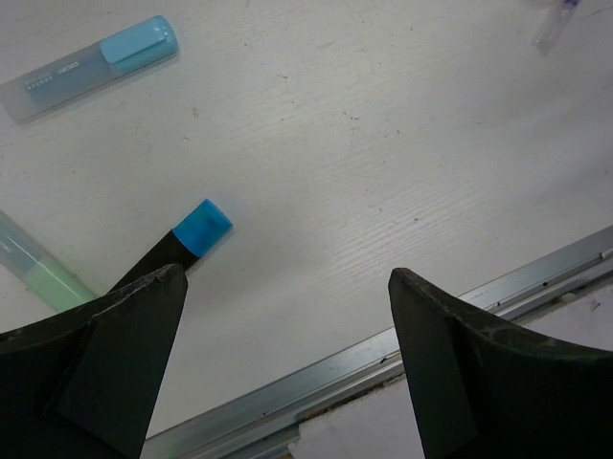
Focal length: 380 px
Which of the blue cap at (x=205, y=225) or the light blue highlighter at (x=137, y=47) would a wiper moving upward from the image's bottom border reach sooner?
the blue cap
If the picture loses rows of pixels from its bottom, does the blue cap at (x=205, y=225) outlast the light blue highlighter at (x=137, y=47)?
no
If the left and right halves of the photo were swapped, would the light blue highlighter at (x=137, y=47) end up in the left half?
no
